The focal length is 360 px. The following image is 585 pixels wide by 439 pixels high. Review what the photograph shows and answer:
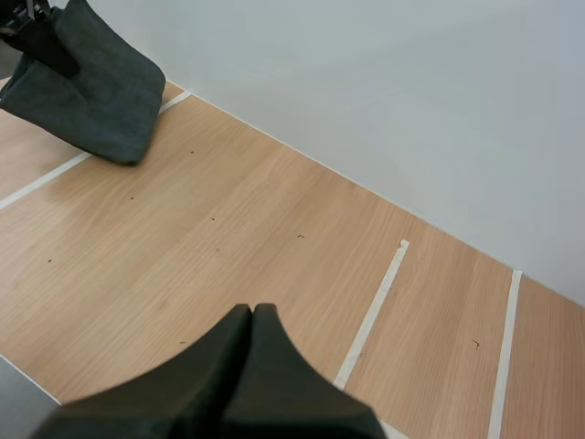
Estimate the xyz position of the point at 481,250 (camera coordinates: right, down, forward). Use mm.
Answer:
(276, 41, 527)

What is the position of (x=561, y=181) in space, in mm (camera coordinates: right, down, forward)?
(310, -48, 409)

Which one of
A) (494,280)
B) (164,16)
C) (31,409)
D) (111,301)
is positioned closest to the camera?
(31,409)

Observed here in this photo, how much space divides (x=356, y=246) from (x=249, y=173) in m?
0.193

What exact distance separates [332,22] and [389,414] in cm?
44.8

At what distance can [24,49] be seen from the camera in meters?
0.395

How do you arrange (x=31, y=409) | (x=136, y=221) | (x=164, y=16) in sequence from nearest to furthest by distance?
(x=31, y=409)
(x=136, y=221)
(x=164, y=16)

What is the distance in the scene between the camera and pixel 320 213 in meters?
0.512

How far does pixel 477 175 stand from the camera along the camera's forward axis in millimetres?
457

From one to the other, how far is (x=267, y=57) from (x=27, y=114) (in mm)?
308

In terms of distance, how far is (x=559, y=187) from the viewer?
0.416 metres

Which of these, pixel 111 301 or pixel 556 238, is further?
pixel 556 238

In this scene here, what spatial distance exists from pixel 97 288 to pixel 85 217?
104 millimetres

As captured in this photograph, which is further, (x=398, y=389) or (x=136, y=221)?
(x=136, y=221)

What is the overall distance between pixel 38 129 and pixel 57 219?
177mm

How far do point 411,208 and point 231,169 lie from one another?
281 millimetres

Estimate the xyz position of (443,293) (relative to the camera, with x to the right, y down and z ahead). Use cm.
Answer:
(19.5, 9.3, 46.7)

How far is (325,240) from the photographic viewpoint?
48.4 centimetres

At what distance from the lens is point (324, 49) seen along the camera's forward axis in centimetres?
45.4

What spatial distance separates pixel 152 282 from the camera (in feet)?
1.314

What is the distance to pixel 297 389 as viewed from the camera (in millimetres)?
63

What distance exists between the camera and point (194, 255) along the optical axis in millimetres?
431

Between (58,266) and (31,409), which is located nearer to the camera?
(31,409)
